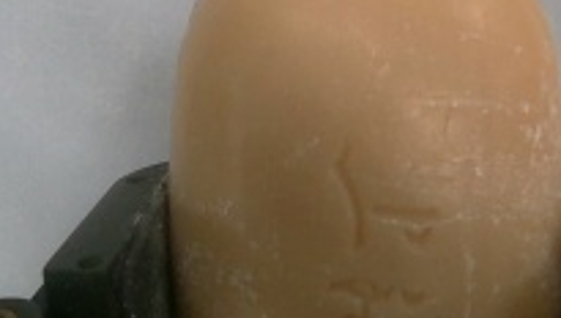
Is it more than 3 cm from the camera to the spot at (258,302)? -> yes
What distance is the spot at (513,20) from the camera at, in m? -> 0.066 m.
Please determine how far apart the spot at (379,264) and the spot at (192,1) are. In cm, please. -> 5.6 cm
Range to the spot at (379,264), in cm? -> Estimated at 6.4 cm.
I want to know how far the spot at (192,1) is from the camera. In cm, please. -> Estimated at 9.8 cm.
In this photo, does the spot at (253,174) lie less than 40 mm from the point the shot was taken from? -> no
